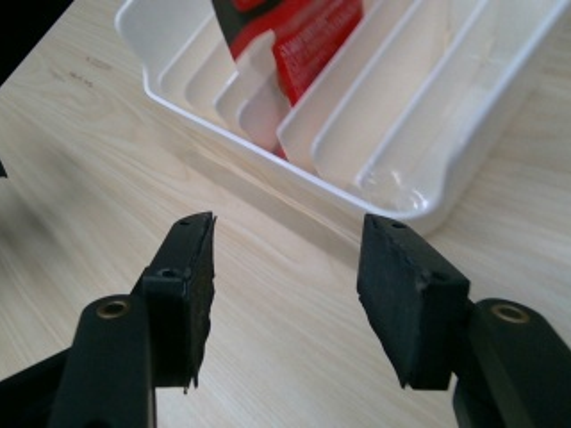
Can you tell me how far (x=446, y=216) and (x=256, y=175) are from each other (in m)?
0.123

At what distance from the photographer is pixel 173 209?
284 millimetres

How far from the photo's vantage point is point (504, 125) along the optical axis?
21.3 cm

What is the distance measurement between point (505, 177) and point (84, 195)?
1.019 ft

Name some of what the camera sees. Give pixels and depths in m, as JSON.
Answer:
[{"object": "red packet", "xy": [300, 34], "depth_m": 0.189}]

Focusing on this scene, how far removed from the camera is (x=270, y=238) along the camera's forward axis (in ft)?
0.815

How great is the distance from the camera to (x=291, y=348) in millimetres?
218

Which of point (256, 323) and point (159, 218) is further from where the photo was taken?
point (159, 218)

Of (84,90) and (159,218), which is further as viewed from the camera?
(84,90)

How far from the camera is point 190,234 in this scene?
8.7 centimetres

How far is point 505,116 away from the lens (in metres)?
0.201

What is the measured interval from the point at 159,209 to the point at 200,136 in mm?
67

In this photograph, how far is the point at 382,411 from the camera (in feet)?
0.633

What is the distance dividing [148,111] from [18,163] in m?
0.163

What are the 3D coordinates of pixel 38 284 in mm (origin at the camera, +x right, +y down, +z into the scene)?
(-204, 58, 300)

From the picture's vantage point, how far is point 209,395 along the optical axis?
0.222m

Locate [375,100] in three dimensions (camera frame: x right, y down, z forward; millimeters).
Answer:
(49, -62, 218)

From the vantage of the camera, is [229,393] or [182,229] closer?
[182,229]
